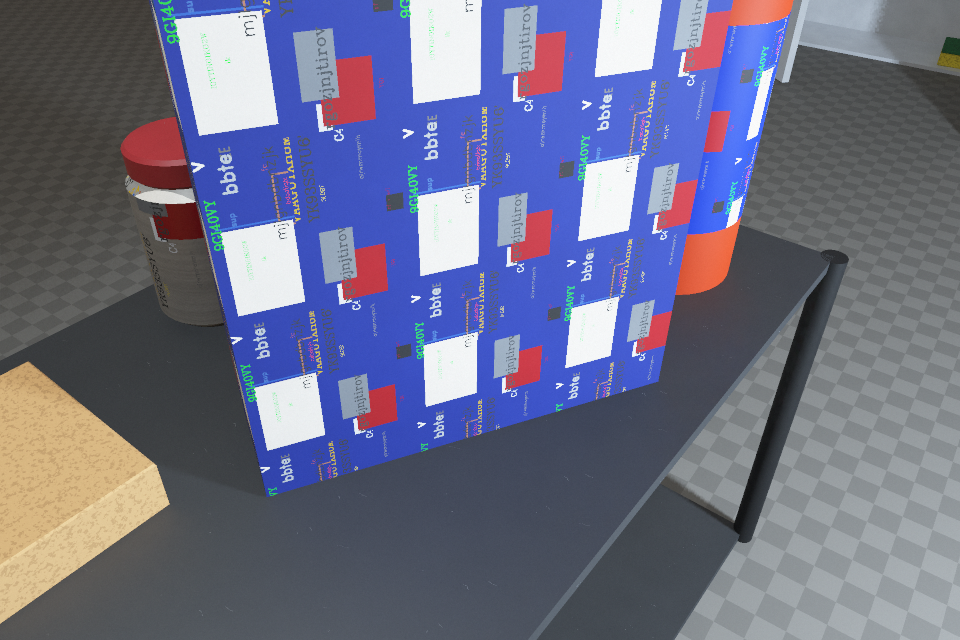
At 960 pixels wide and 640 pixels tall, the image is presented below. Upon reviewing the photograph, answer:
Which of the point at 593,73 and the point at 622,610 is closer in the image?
the point at 593,73

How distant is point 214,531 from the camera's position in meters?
0.315

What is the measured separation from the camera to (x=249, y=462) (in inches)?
13.58

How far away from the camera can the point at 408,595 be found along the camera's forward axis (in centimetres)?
29.3

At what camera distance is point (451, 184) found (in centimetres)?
27.8

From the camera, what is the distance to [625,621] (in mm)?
574

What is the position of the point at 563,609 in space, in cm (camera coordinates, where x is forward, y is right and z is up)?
(58.1, 6.1, -21.3)

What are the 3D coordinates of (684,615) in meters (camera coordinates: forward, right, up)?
(0.579, 0.150, -0.217)

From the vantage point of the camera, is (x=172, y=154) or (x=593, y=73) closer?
(x=593, y=73)

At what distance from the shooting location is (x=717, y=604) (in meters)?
0.595

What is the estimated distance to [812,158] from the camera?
1212 millimetres

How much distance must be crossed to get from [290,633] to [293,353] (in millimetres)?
100

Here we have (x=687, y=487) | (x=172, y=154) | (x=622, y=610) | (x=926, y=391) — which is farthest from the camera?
(x=926, y=391)

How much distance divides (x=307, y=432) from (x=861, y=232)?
3.055ft

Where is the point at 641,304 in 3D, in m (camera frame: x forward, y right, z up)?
(0.352, 0.072, 0.007)

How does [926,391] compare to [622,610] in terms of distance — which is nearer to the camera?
[622,610]

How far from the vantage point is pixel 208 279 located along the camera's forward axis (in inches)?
15.63

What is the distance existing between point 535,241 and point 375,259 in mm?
65

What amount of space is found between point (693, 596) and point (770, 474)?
0.108 metres

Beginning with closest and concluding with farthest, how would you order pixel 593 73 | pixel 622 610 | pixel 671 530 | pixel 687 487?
pixel 593 73 < pixel 622 610 < pixel 671 530 < pixel 687 487

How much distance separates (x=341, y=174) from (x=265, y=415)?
0.102 meters

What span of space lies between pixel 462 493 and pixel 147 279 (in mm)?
721

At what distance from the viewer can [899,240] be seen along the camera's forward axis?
102.1cm
